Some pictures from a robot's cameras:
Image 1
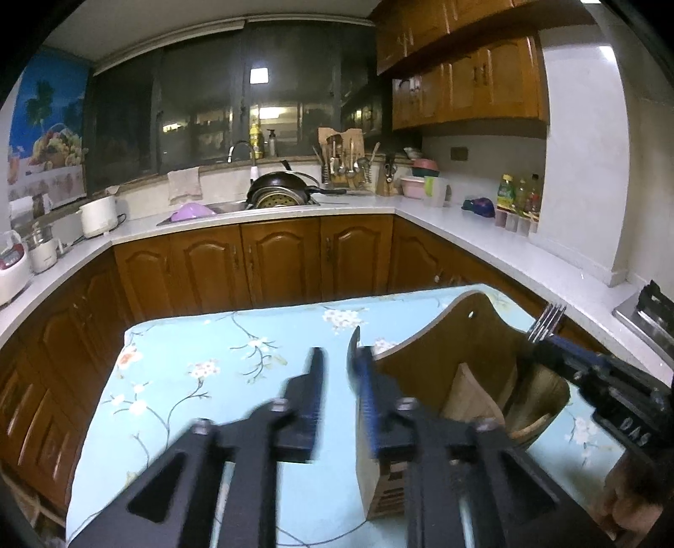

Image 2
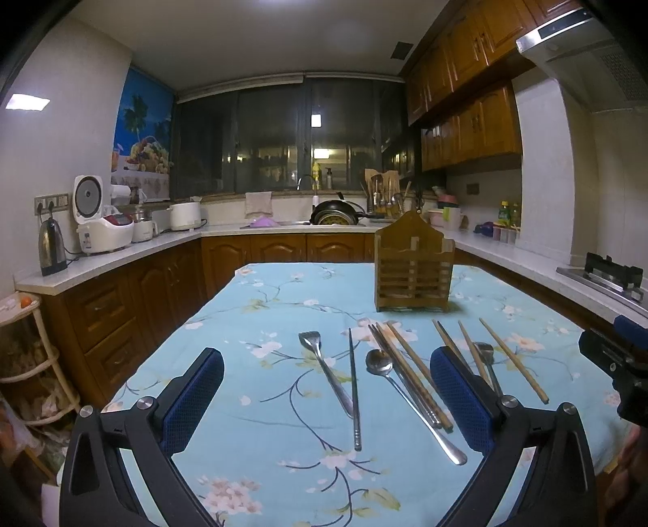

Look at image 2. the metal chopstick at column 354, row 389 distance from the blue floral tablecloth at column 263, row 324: 20.6 cm.
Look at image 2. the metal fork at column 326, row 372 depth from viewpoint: 29.6 cm.
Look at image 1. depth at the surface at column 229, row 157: 139.8 cm.
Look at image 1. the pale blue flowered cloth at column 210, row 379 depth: 32.4 cm.
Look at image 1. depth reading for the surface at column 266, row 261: 105.0 cm.
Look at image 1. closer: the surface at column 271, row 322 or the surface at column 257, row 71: The surface at column 271, row 322.
